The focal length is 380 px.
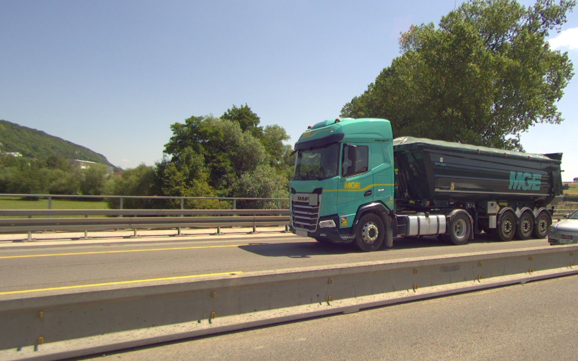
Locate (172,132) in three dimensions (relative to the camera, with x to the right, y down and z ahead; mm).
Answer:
(-16600, -6527, 55334)

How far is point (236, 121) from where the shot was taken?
193ft

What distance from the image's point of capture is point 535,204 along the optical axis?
47.2ft

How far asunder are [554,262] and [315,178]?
234 inches

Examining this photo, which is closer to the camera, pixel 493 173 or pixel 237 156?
pixel 493 173

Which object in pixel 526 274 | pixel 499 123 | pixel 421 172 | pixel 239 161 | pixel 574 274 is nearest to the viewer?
pixel 526 274

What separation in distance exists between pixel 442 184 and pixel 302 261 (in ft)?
20.8

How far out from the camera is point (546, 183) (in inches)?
579

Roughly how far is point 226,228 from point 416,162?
7.08 meters

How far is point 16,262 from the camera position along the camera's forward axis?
7.76 meters

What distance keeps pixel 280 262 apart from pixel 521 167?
11.1 metres

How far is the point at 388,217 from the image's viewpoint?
10876 millimetres

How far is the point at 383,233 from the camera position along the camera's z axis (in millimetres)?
10575

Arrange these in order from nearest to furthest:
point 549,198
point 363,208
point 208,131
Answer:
point 363,208, point 549,198, point 208,131

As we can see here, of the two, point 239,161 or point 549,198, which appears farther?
point 239,161

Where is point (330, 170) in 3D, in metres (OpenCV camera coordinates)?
(1.12, -0.25, 10.12)

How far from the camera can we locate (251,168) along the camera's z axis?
5607 cm

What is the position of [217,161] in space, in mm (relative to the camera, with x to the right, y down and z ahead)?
(-9778, -2554, 52635)

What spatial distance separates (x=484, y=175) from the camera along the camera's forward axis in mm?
12712

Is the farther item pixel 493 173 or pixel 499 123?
pixel 499 123

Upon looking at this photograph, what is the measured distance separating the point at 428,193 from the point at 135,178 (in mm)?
46569

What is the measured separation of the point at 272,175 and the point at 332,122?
44.7 metres

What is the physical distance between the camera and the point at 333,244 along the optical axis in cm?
1100
